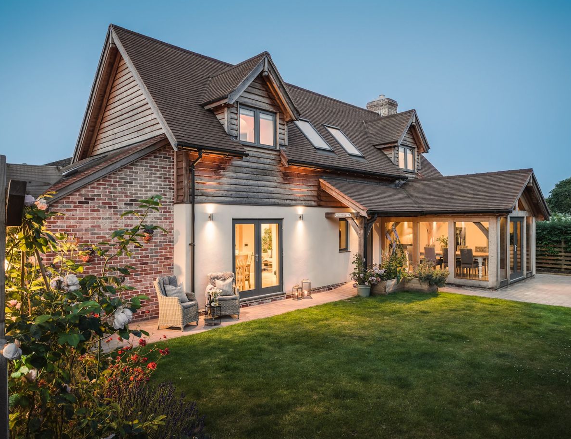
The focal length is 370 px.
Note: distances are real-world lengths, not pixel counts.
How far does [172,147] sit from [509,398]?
880 cm

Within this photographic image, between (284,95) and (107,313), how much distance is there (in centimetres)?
1002

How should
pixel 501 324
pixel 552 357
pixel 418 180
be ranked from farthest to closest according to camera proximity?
pixel 418 180 → pixel 501 324 → pixel 552 357

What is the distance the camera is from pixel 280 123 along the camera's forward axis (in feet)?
40.0

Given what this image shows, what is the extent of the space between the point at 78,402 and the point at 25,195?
1863mm

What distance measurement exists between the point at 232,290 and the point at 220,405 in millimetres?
4863

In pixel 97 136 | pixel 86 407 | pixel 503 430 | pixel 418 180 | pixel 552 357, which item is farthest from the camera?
pixel 418 180

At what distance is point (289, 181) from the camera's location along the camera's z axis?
39.9ft

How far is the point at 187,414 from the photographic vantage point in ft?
13.8

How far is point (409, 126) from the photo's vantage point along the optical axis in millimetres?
18042

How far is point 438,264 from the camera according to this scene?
1604 centimetres

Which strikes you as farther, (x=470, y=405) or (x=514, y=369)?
(x=514, y=369)

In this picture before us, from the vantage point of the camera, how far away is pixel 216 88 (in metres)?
11.6

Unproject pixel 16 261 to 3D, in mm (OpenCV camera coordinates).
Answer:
(-2331, 361, 3226)

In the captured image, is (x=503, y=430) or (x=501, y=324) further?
(x=501, y=324)

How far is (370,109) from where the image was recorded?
75.1 ft

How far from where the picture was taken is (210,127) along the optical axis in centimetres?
1054

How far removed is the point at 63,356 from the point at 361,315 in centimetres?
780

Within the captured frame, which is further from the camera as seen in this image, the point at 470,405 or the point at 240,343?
the point at 240,343

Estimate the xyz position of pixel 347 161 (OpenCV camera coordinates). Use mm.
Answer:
(2426, -2241, 14512)

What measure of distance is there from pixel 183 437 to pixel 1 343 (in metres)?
1.99

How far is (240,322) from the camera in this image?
9.08 m

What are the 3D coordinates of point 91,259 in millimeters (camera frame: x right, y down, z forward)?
(-4036, 831, 7777)
